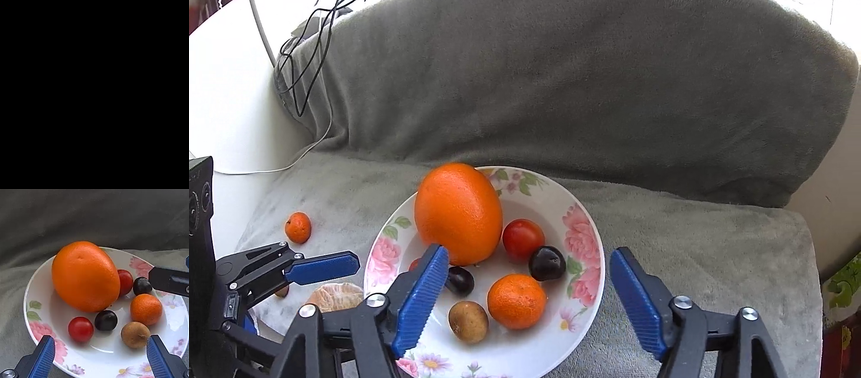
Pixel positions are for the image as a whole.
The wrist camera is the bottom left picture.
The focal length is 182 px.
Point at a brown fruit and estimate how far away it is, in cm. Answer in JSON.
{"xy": [134, 334], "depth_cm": 17.0}
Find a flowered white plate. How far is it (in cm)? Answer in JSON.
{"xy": [181, 331], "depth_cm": 18.3}
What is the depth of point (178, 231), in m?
0.347
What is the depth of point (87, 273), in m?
0.164
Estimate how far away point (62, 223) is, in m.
0.243
